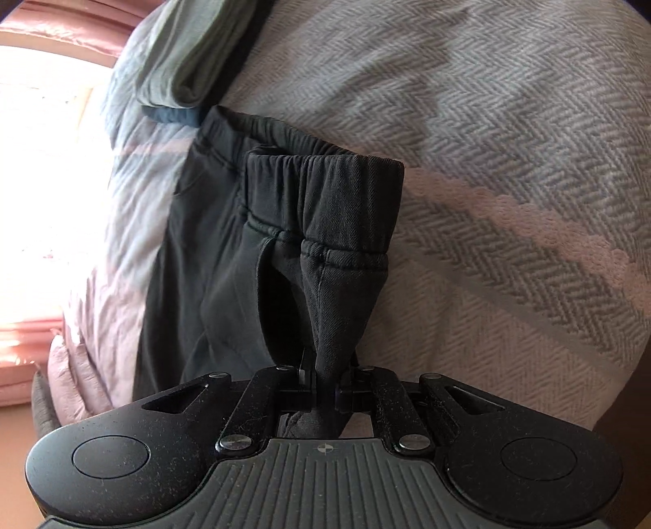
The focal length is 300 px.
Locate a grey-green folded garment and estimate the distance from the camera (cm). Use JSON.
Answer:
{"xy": [191, 61], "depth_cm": 31.1}

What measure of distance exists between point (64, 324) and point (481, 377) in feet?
4.96

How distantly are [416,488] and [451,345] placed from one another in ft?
0.57

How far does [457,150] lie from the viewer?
0.633 ft

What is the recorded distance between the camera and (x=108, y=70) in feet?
3.70

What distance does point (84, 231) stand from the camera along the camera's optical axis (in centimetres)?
79.4

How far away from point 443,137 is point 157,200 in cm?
46.4

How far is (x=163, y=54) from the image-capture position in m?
0.36

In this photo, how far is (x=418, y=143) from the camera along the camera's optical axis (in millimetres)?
213

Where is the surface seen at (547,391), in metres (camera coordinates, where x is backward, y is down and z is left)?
(-0.152, 0.077, -0.153)

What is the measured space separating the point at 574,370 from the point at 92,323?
1068mm

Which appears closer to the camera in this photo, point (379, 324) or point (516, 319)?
point (516, 319)

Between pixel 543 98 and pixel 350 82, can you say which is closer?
pixel 543 98

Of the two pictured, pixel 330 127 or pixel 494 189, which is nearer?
pixel 494 189

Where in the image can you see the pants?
(325, 227)

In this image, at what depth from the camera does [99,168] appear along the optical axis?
0.72 m

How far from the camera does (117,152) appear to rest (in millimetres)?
619

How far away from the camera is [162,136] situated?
466 mm

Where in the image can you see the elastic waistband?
(321, 167)

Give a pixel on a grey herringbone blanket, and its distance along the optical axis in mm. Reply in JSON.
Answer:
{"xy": [508, 134], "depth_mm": 166}

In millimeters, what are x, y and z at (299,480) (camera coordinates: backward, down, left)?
(-46, 37, 4)
